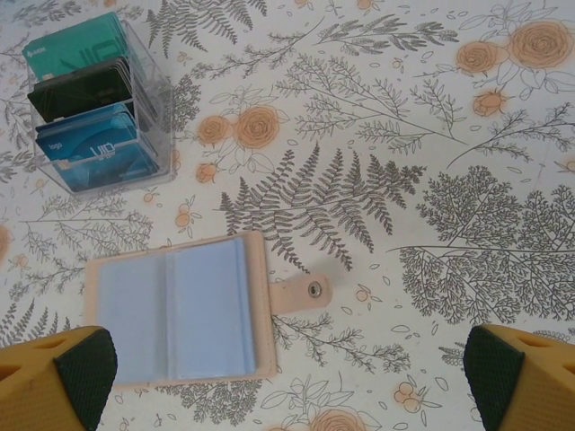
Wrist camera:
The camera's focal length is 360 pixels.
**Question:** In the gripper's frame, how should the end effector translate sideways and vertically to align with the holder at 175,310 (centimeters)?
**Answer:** It's 8.7 cm left and 11.3 cm down.

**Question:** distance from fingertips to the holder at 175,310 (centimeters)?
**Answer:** Looks like 20.0 cm.

